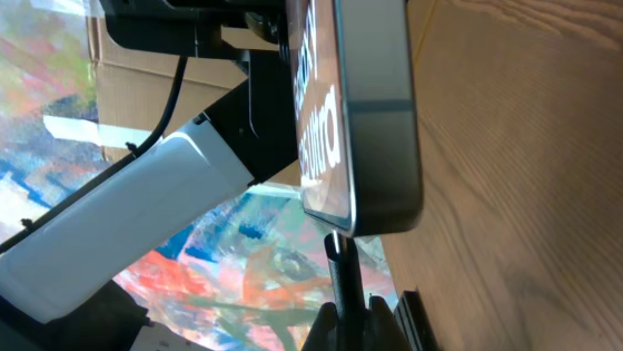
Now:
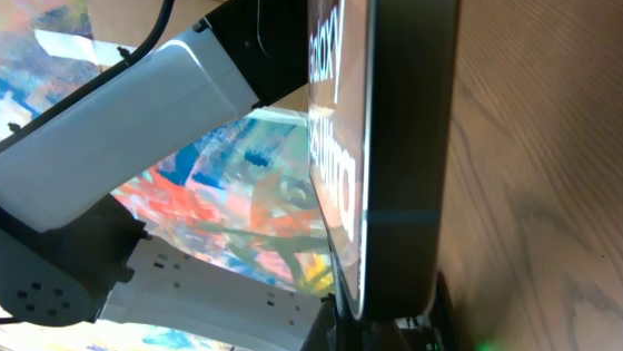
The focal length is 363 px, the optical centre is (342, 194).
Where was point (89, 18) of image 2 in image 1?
[97, 104]
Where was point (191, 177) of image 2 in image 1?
[184, 251]
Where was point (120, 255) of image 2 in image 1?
[121, 344]
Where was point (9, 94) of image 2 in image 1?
[9, 174]
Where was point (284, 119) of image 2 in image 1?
[278, 193]
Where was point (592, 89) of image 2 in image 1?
[568, 175]
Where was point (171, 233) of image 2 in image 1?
[160, 309]
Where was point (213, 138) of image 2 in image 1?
[208, 213]
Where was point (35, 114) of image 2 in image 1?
[32, 193]
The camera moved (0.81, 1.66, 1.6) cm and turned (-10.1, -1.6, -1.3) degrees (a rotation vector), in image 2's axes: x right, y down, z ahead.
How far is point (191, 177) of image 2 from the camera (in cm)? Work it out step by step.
In image 1: (184, 251)
Lens distortion: small
With the camera's turn undone = (184, 251) rotated by (10.1, 1.6, 1.3) degrees = (197, 183)
Disparity in x = 197 - 191 = 6 px, too small to triangulate
Depth by eye ≈ 96.4 cm
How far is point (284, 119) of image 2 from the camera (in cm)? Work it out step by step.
In image 1: (278, 193)
Lens distortion: small
With the camera's turn undone = (278, 193) rotated by (10.1, 1.6, 1.3) degrees = (288, 127)
Disparity in y = 127 - 119 = 8 px, too small to triangulate
Depth by eye ≈ 85.5 cm
